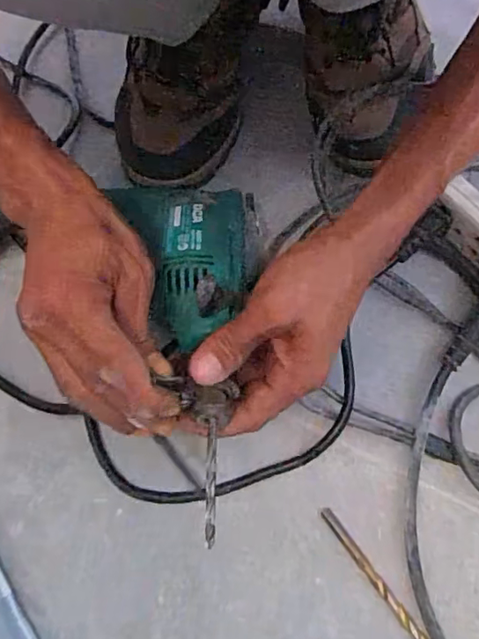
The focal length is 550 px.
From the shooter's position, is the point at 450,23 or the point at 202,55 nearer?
the point at 202,55

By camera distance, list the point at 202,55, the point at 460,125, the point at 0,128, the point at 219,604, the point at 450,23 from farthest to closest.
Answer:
1. the point at 450,23
2. the point at 202,55
3. the point at 219,604
4. the point at 0,128
5. the point at 460,125

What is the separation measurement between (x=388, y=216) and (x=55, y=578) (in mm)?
286

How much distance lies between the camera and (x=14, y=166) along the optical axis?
296mm

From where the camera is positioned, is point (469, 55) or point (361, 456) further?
point (361, 456)

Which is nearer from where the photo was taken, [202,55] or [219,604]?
[219,604]

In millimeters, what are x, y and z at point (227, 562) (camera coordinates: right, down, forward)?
(-6, 144, 341)

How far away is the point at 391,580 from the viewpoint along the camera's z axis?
0.324m

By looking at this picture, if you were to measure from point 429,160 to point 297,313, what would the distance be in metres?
0.104

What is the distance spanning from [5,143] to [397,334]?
27.1cm

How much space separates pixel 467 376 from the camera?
362 millimetres

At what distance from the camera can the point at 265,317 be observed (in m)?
0.282

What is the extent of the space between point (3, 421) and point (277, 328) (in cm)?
21.8

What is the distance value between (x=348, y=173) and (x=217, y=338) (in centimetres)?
19.4

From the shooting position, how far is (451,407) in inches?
13.95

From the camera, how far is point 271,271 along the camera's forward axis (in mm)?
286

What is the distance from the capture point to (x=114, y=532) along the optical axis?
0.354 meters

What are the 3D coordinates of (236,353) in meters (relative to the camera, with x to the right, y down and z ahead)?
(-0.001, 0.017, 0.286)

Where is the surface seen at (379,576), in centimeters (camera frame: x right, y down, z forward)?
(8.2, 14.8, 32.6)

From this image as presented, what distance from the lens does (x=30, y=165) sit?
29.2 centimetres

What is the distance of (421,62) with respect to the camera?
1.306 ft

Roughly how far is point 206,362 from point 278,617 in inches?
6.24

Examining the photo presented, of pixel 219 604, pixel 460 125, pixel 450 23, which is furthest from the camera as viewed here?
pixel 450 23
